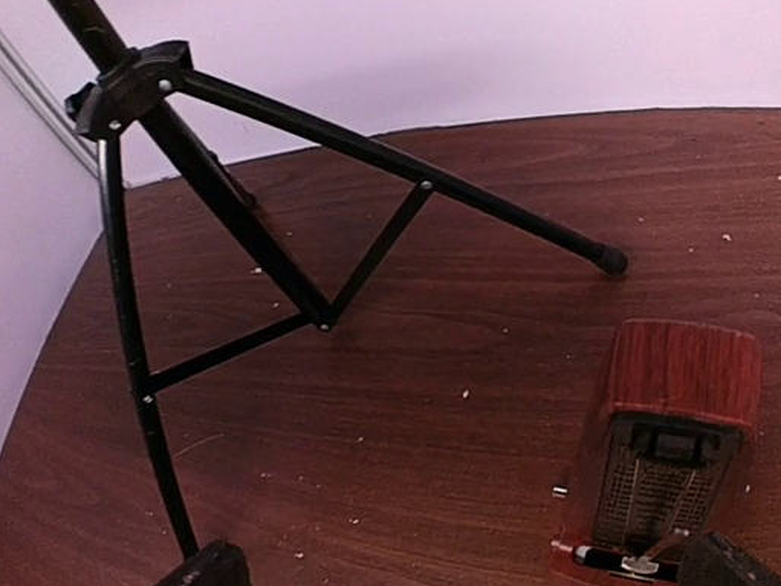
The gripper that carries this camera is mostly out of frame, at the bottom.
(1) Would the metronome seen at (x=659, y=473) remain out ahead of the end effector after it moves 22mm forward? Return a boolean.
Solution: True
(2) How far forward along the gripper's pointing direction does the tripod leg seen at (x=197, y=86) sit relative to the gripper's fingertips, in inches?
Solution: 6.8in.
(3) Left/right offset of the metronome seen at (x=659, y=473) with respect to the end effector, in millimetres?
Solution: 52mm to the right.
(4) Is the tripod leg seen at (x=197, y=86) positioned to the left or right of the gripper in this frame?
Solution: Left.
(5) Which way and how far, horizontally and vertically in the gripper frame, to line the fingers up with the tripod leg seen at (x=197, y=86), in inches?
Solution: 5.0in to the left, then 3.7in up.
